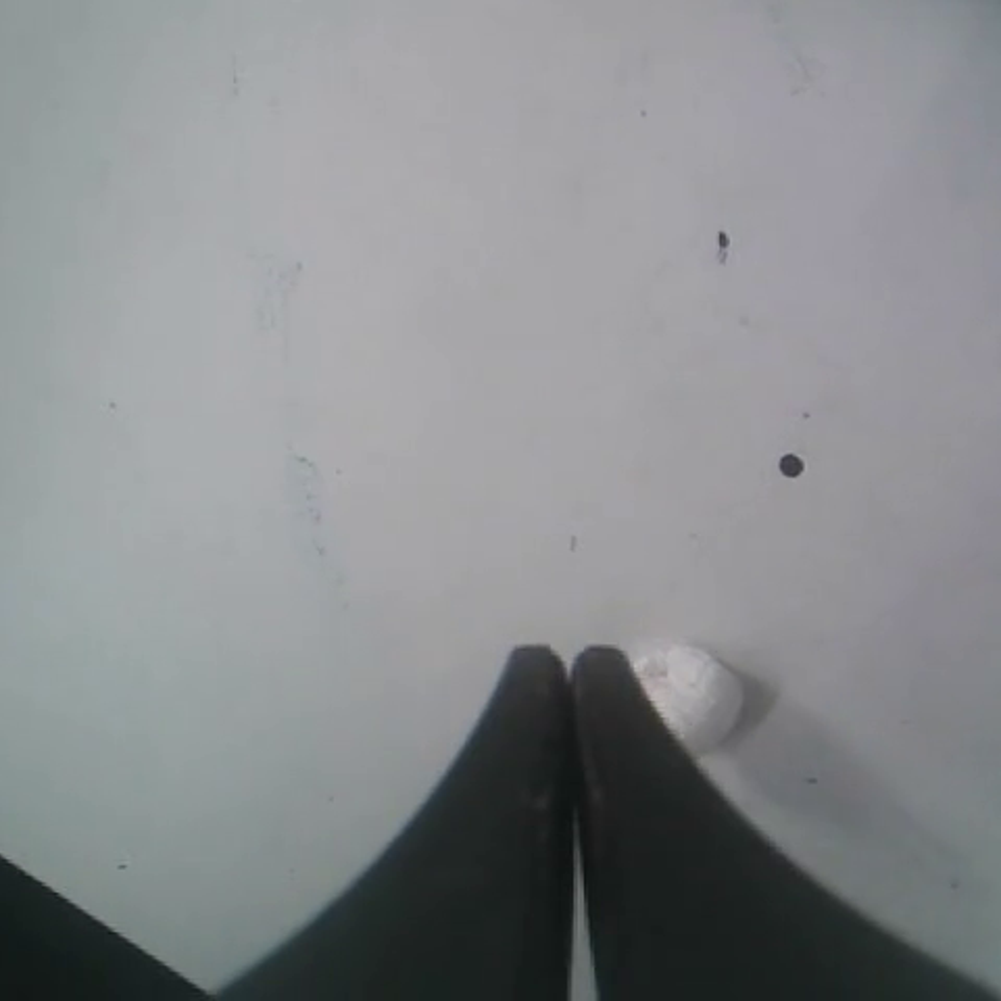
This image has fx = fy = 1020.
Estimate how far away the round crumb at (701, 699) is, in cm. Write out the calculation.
Actual span ≈ 2.2 cm
Opposite edges: (655, 643), (731, 734)
Apparent span = √((731 − 655)² + (734 − 643)²) = 119 px
Distance = focal length × actual span / apparent span = 1020 × 2.2 / 119 = 18.9 cm
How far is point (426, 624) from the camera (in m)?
0.214
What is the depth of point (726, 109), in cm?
17.6
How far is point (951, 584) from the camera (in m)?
0.185
